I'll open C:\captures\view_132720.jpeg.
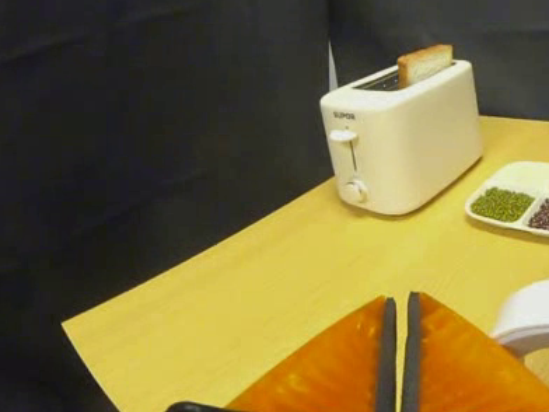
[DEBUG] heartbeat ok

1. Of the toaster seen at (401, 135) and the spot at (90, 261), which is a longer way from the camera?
The spot at (90, 261).
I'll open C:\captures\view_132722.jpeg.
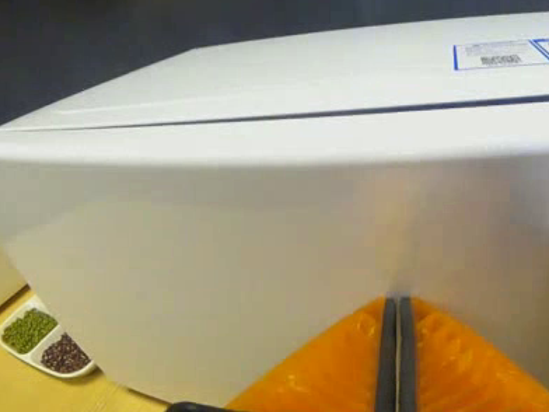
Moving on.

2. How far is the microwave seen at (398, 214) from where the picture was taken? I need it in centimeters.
12 cm.
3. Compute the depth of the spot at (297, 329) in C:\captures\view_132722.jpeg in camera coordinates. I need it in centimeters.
18 cm.
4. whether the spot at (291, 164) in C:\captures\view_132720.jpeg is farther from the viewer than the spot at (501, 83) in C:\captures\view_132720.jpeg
Yes.
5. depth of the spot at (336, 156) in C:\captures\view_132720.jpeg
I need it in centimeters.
54 cm.
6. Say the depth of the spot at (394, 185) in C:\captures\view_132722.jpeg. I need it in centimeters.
12 cm.
